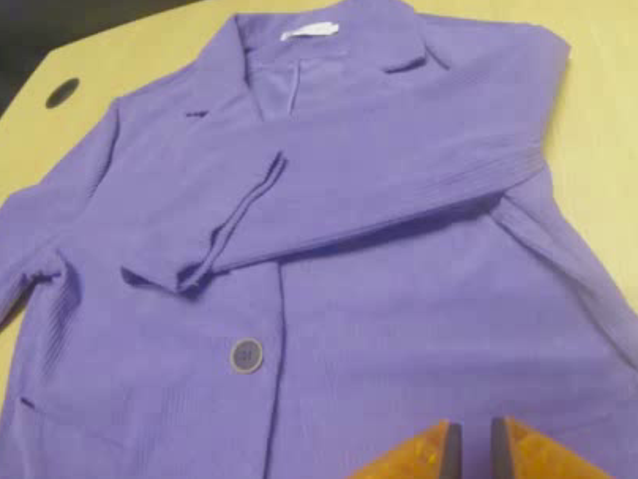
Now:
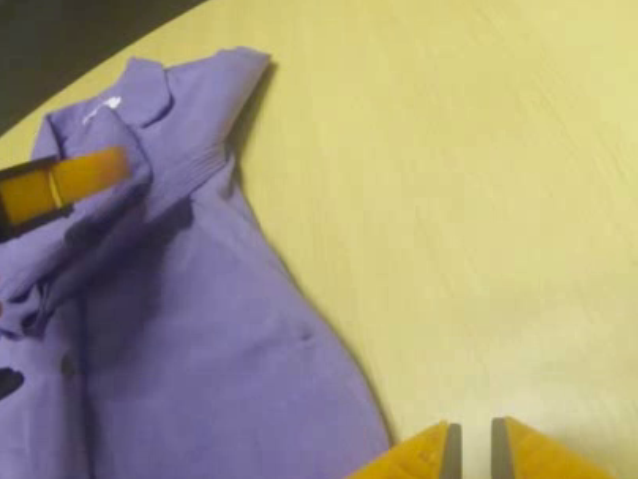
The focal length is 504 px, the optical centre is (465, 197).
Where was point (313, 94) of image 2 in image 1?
[619, 110]
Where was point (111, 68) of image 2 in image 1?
out of view
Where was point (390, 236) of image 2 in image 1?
out of view
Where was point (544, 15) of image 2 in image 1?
out of view
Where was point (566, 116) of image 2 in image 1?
out of view
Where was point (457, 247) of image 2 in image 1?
out of view
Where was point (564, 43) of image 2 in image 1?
out of view
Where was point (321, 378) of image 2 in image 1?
out of view
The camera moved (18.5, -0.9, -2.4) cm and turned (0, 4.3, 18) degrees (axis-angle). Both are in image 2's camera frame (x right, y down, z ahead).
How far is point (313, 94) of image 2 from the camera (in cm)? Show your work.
In image 1: (619, 110)
Lens distortion: too large to triangulate
Estimated depth ≈ 38.8 cm
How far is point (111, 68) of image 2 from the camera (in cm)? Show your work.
In image 1: out of view, so can't triangulate
Estimated depth ≈ 55.0 cm
